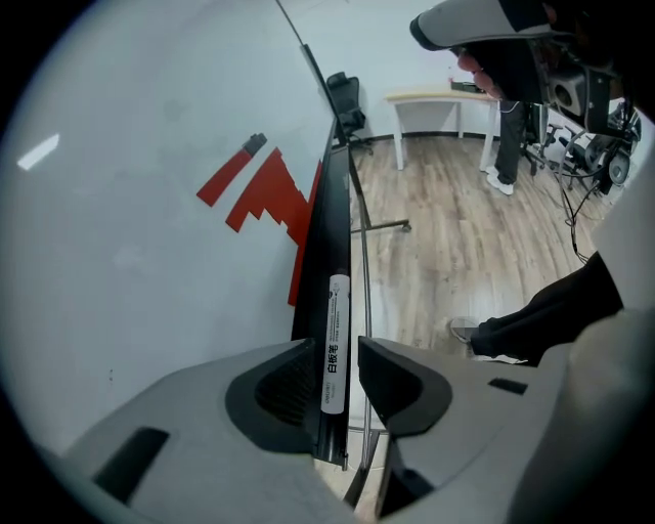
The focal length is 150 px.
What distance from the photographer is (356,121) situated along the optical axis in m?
1.54

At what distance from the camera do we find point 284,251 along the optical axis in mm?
133

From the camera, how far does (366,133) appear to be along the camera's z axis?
2019mm

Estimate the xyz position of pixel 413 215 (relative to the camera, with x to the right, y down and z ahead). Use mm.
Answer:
(701, -396, 1203)

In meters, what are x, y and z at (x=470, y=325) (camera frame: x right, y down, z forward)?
(0.814, 0.379, 0.691)

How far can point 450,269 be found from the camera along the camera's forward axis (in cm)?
89.4

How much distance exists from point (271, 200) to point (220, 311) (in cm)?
9.6

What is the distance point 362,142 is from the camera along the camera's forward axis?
208.6cm

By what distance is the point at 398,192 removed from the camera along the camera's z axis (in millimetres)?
1389

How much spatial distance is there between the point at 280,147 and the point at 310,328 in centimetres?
18.6

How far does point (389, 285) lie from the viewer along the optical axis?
996 mm

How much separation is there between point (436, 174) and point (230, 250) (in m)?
1.98

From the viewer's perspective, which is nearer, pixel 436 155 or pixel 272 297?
pixel 272 297

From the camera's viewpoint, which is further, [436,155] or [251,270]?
[436,155]

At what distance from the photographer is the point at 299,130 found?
0.19 metres

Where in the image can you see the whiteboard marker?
(336,343)

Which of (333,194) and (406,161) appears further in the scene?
(406,161)

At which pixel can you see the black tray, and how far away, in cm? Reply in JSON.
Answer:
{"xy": [325, 234], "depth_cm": 17.4}

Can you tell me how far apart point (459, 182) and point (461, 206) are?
37.3 centimetres
